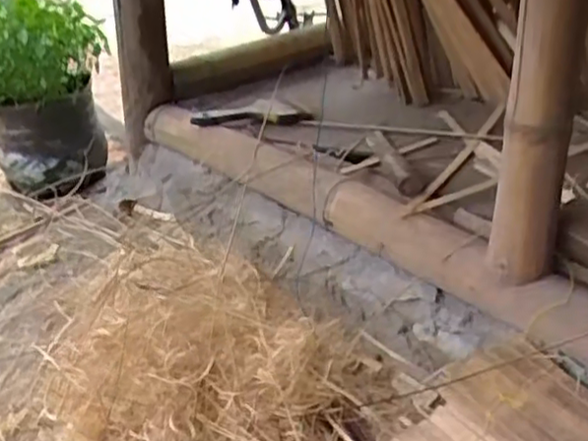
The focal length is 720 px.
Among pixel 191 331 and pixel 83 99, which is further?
pixel 83 99

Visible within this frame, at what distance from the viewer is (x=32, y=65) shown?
1314mm

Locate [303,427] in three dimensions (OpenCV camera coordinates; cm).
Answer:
(1.1, 23.1, 79.8)

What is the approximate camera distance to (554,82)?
759 millimetres

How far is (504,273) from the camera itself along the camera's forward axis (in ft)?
2.69

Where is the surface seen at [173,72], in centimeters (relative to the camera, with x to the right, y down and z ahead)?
(-22.4, -27.7, 133.3)

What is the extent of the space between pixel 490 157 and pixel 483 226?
0.21 metres

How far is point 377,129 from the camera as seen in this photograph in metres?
1.20

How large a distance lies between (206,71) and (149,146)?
17.3 cm

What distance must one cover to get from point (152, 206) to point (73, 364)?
1.774 ft

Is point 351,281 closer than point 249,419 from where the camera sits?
No

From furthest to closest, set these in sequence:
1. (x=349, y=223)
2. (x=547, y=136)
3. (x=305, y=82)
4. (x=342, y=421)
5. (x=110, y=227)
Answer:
1. (x=305, y=82)
2. (x=110, y=227)
3. (x=349, y=223)
4. (x=342, y=421)
5. (x=547, y=136)

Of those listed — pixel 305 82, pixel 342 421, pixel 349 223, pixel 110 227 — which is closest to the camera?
pixel 342 421

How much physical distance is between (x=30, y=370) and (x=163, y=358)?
0.21 metres

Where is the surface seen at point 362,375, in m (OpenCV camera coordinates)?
(0.093, 0.211, 0.974)

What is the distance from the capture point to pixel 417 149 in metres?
1.14

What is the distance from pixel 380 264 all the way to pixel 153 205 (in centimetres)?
52.1

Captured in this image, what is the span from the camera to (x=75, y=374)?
79.4cm

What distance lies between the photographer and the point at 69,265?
1.17 m

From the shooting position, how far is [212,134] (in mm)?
1209

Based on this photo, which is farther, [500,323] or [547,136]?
[500,323]

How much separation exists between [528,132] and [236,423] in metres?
0.44

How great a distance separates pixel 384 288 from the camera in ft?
3.25
